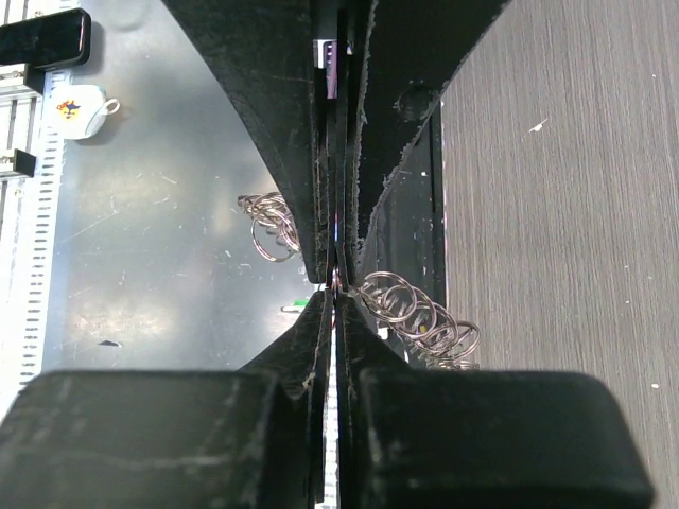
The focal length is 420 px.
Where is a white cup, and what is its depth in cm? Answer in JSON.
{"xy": [81, 106], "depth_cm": 49.5}
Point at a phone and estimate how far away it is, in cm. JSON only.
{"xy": [48, 42], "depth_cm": 53.4}
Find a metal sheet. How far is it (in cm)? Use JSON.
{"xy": [159, 275], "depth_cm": 47.8}
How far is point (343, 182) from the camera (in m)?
0.099
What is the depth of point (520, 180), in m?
0.431
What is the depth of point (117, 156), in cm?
50.9
